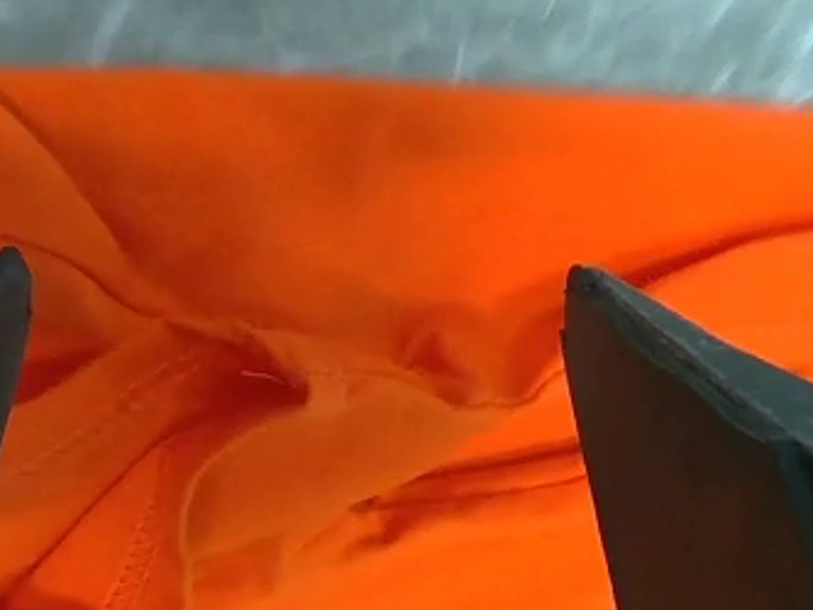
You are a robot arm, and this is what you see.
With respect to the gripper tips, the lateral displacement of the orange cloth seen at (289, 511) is 0.4 cm to the left.
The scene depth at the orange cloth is 21.9 cm.
